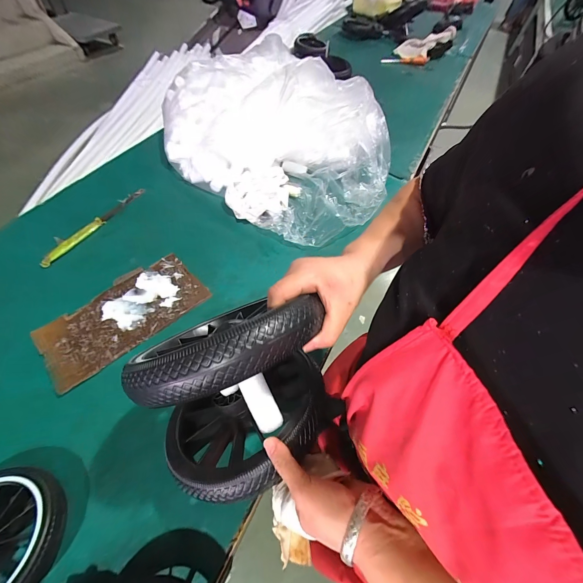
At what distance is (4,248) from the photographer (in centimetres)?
59.0

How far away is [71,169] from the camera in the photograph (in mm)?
1373

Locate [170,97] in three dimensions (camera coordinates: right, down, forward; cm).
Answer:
(-34.6, -55.7, 82.0)

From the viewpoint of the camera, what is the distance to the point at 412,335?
20.6 centimetres

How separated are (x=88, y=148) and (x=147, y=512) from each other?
1.570 meters

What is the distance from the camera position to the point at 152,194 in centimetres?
74.3

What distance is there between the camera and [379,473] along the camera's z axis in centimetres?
23.0

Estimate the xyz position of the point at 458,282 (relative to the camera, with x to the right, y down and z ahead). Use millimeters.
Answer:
(114, -6, 195)

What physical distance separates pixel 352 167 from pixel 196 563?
851 millimetres

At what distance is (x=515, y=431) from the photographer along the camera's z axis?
5.99 inches

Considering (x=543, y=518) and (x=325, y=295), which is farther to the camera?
(x=325, y=295)

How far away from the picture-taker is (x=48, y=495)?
0.374 meters

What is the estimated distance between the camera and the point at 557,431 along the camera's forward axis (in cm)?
13.8

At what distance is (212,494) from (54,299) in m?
0.523

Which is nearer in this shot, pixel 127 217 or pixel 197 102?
pixel 127 217

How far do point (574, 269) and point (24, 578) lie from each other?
1.900ft

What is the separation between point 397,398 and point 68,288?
0.671 metres

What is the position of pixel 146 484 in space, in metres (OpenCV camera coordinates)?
(-0.212, 0.284, 0.419)

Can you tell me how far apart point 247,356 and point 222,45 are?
1.932 metres

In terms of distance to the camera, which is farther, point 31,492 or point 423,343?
point 31,492

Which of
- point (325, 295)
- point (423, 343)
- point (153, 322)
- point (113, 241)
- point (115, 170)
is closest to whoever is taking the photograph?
point (423, 343)

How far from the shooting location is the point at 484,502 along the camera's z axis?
0.158 m

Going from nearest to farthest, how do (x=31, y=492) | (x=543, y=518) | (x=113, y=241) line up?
(x=543, y=518), (x=31, y=492), (x=113, y=241)
